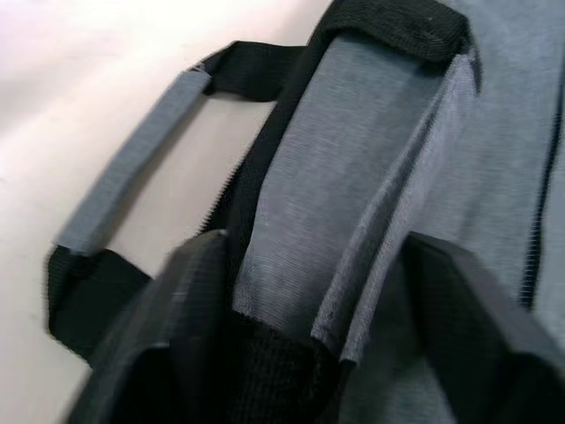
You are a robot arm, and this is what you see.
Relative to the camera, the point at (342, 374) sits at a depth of 7 centimetres.
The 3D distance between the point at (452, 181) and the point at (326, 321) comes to 6 centimetres.
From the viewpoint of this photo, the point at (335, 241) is 9 centimetres away.
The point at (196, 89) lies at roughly 15 centimetres from the camera.
